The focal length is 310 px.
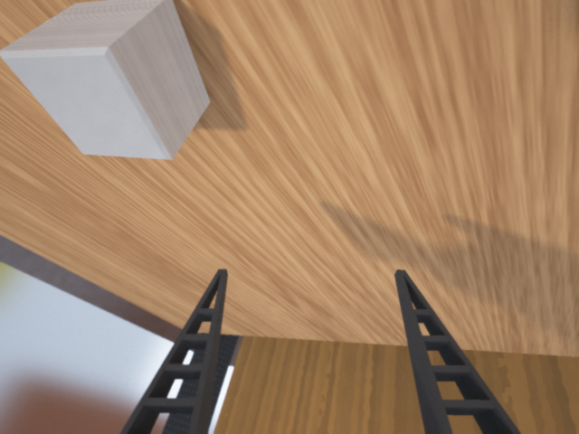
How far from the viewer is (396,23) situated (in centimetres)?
10.2

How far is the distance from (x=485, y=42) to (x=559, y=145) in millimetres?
56

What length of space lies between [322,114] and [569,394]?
465 millimetres

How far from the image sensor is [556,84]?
4.16 inches

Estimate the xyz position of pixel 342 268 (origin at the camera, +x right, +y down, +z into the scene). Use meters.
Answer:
(0.041, 0.039, 0.240)

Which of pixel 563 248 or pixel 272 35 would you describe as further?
pixel 563 248

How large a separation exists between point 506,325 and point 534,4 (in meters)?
0.247

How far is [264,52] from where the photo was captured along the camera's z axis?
0.394 feet

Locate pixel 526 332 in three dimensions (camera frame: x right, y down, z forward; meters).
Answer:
(0.194, 0.094, 0.255)

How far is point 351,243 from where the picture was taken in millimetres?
211

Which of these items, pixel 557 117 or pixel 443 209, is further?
pixel 443 209

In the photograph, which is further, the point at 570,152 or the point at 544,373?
the point at 544,373

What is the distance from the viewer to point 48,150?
0.205 metres

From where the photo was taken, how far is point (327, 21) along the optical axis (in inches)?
4.18

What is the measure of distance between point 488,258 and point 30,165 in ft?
1.040

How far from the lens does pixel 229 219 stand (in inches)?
8.73

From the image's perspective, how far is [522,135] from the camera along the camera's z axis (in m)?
0.123
